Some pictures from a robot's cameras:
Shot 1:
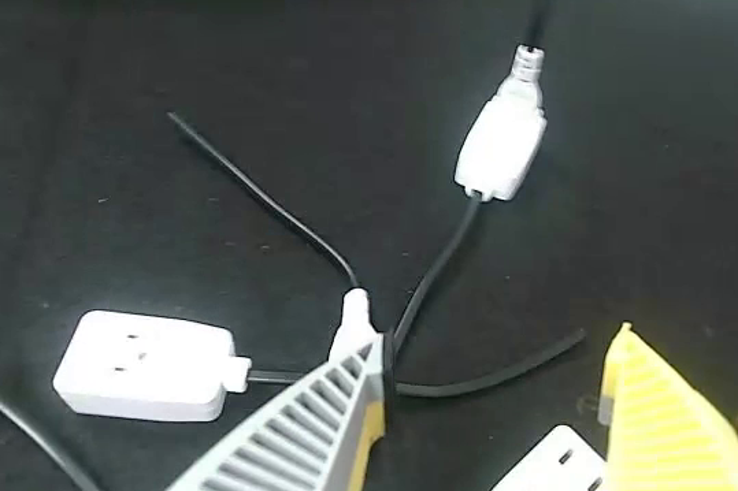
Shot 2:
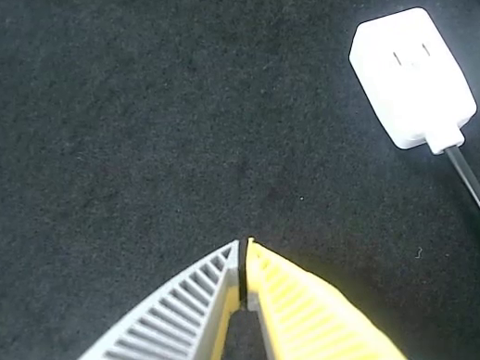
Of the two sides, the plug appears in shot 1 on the left.
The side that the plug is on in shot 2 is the right.
